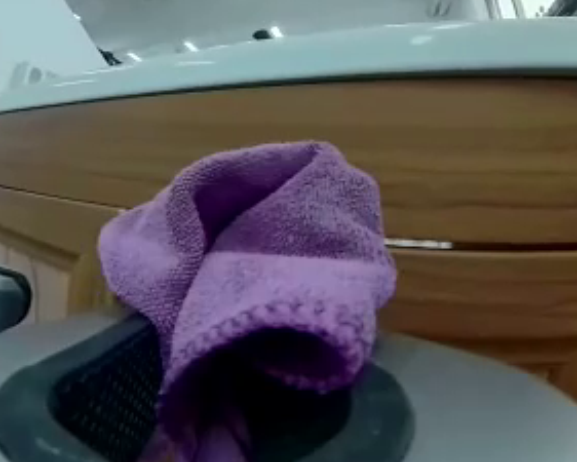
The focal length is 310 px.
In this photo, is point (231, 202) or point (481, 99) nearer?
point (231, 202)

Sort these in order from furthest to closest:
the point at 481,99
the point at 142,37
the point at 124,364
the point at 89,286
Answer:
1. the point at 142,37
2. the point at 89,286
3. the point at 481,99
4. the point at 124,364

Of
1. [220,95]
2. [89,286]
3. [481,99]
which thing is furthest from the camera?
[89,286]

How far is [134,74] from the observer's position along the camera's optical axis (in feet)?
0.520

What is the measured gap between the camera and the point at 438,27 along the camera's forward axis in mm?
120

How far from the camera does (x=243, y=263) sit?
84mm

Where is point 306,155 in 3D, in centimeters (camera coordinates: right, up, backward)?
(0.7, 2.4, -10.1)

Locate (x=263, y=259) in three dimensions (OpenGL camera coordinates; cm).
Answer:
(-0.6, -0.8, -8.3)

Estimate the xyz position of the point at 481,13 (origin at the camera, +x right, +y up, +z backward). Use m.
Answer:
(3.641, 3.454, -4.413)

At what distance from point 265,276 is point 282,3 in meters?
6.826

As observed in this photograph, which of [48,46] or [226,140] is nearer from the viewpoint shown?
[226,140]

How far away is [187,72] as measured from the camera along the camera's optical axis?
0.150 m

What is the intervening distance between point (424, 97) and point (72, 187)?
0.211m

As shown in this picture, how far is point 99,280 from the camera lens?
0.551 feet

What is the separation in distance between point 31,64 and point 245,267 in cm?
444.7

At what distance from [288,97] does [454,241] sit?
9.6 centimetres

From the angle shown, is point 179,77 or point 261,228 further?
point 179,77

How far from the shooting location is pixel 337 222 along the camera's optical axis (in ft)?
0.280

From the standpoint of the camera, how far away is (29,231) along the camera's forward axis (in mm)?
185

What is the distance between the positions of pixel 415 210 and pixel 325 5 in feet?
22.166

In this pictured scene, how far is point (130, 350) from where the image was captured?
0.249 feet

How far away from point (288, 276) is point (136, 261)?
4.8 cm

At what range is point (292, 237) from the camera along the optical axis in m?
0.086
